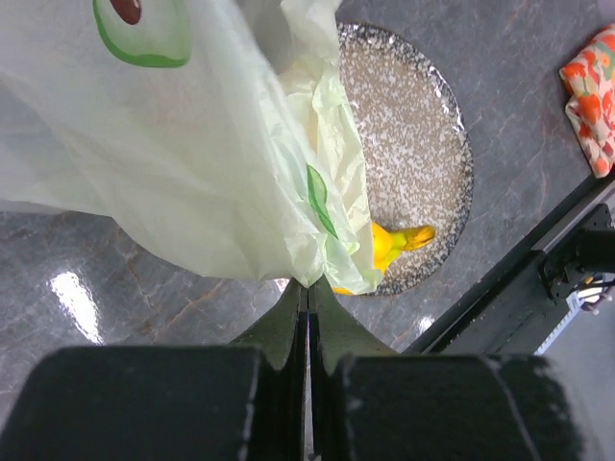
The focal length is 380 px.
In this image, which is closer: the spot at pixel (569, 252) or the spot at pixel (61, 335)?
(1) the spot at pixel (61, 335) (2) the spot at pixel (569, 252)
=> 1
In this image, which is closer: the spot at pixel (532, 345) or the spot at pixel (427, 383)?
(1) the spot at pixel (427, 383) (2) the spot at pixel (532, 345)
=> 1
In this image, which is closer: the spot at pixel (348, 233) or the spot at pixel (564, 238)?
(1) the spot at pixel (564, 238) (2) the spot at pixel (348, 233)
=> 2
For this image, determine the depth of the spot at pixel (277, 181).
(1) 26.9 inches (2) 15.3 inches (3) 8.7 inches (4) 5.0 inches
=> 4
